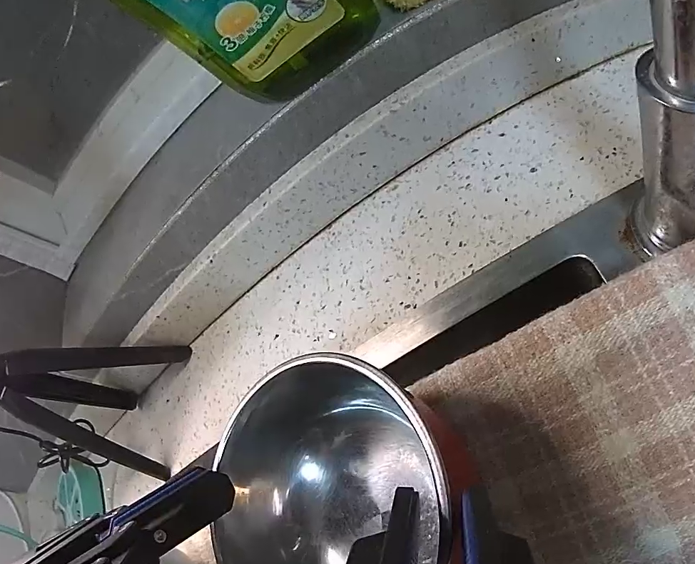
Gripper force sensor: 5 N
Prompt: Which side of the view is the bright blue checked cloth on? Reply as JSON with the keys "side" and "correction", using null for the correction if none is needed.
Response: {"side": "right", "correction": "The checked cloth is brownish-pink and beige, not bright blue."}

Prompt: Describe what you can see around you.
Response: I'm looking at a speckled pale counter beside a sink, with a shiny metal-lined bowl or pot in front of my gripper and a checked brownish cloth on the right. A metal tap stands at the upper right, and a green bottle with a fruit picture on its label is at the top. On the left there are some dark legs, like those of a small stand, and a teal object with a dark cord near it.

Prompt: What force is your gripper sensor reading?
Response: My gripper force sensor reads 5 N.

Prompt: depth from camera for the surface at (502,107)
(Unit: cm)
Response: 25.0 cm.

Prompt: How distant is the tap @ (687,139) from the surface at (502,107)? (Unit: cm)
Response: 16.0 cm.

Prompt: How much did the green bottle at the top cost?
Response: Can't tell from a photo.

